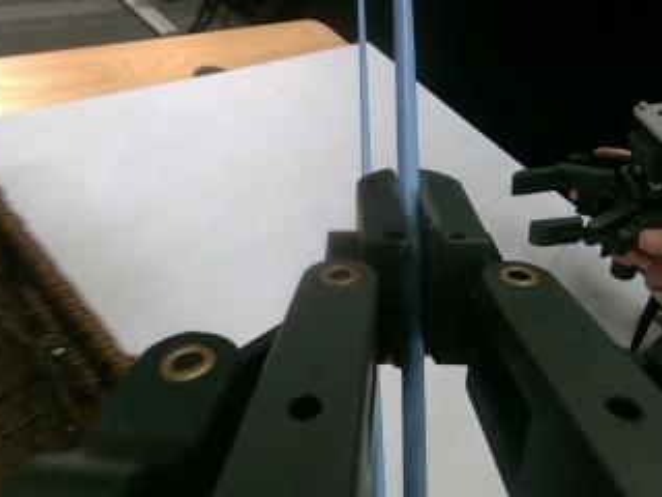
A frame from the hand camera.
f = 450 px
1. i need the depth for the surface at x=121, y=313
296 mm
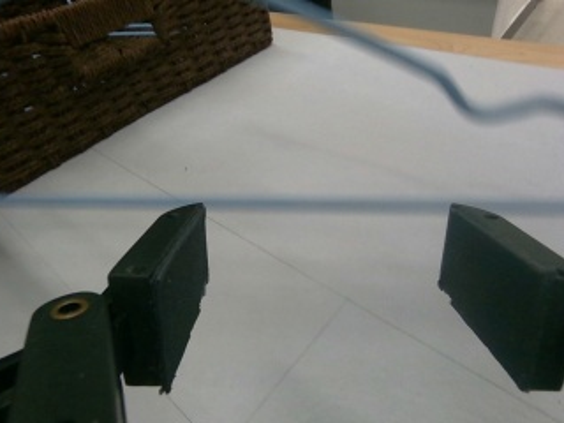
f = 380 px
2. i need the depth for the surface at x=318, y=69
405 mm
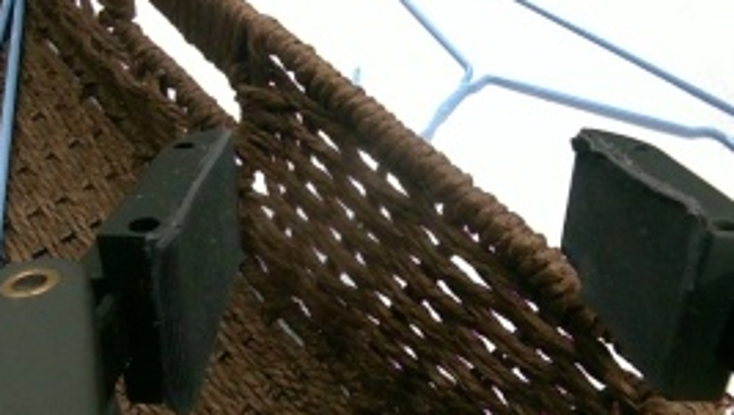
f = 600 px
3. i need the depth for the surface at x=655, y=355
86 mm
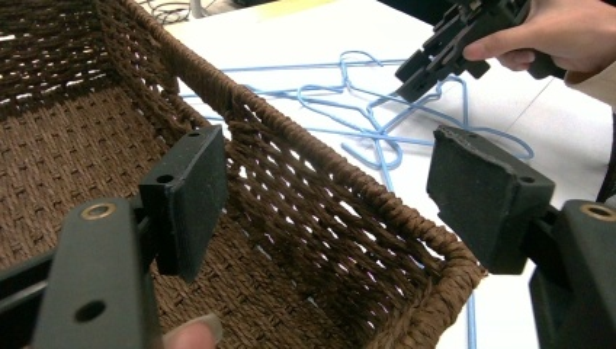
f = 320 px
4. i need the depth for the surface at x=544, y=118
419 mm
